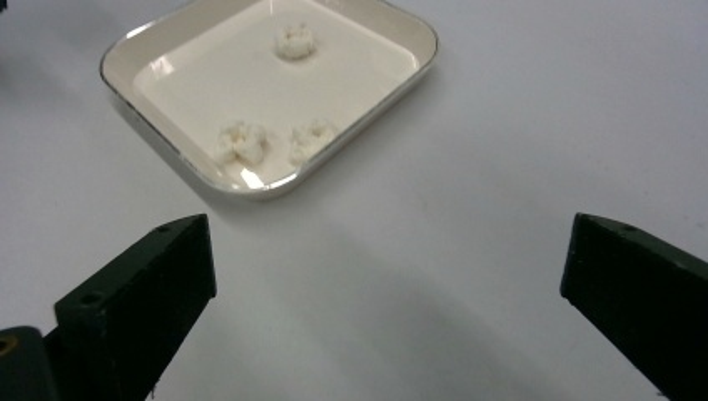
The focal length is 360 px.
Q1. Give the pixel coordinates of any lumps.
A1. (x=241, y=141)

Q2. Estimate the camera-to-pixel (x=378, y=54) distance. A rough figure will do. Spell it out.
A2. Twenty-two centimetres

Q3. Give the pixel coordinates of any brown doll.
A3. No brown doll in view

